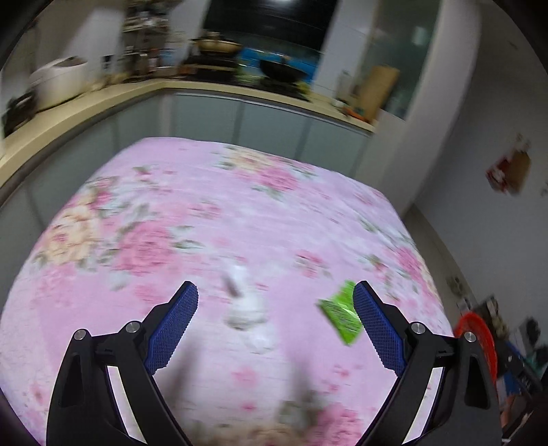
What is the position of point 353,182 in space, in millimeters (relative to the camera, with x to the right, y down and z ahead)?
(204, -117, 506)

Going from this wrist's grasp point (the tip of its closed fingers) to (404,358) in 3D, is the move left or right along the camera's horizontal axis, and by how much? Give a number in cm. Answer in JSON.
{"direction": "right", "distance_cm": 4.7}

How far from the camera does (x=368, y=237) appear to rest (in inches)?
13.50

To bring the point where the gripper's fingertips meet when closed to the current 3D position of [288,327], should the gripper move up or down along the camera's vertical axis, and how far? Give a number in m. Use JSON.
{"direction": "down", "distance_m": 0.067}

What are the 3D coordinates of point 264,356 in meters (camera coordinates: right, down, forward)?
(-0.009, 0.120, 0.171)

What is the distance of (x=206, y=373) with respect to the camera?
145 millimetres

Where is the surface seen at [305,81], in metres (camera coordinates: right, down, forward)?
(0.239, -1.088, 1.290)

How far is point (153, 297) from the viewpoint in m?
0.18

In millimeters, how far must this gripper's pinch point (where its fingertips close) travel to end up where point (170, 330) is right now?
72

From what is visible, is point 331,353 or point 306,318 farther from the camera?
point 306,318

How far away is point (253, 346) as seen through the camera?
6.91 inches

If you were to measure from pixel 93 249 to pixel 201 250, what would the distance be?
14.7cm

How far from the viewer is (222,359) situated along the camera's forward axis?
0.16 m

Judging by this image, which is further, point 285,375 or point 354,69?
point 354,69

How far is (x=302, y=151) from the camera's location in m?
1.13

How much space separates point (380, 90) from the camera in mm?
919

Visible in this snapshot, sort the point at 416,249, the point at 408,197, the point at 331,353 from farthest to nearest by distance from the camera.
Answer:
the point at 408,197 → the point at 416,249 → the point at 331,353

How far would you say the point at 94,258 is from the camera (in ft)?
0.60

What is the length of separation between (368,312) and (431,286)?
0.32m

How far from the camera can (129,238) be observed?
0.22m

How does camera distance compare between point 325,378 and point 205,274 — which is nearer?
point 325,378

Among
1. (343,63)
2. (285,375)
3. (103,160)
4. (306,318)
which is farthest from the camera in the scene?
(343,63)

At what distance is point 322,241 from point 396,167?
89.9 centimetres

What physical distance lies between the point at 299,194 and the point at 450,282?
190.4cm

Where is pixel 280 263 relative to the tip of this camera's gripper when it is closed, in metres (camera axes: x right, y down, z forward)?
(0.009, 0.009, 0.129)

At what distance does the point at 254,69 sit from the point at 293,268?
1.53m

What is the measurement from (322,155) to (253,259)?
41.77 inches
